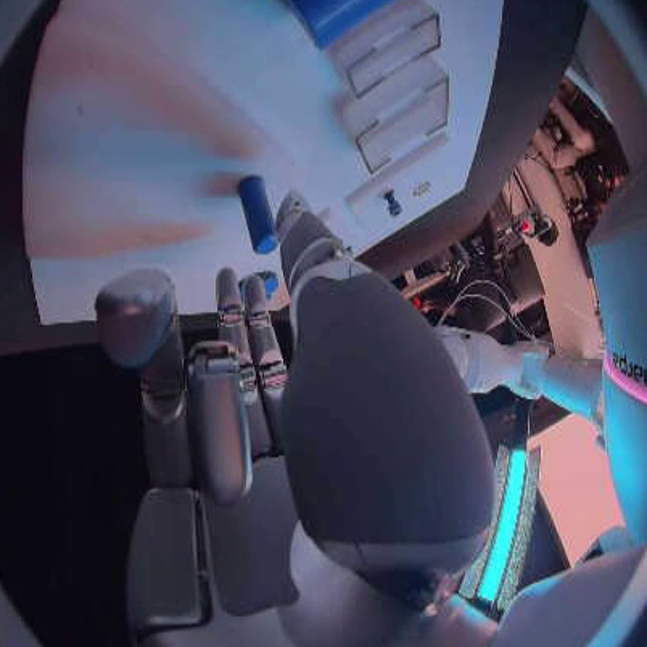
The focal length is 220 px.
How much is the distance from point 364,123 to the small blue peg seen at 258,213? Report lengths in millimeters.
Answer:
The distance is about 76mm.
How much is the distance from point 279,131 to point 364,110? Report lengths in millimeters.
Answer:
The distance is about 51mm.
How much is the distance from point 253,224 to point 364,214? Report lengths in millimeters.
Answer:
The distance is about 156mm.
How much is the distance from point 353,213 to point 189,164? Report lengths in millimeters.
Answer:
The distance is about 166mm.
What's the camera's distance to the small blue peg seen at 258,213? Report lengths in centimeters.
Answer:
I'd estimate 11.2cm.
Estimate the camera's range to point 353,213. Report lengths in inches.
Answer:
Estimated at 8.6in.
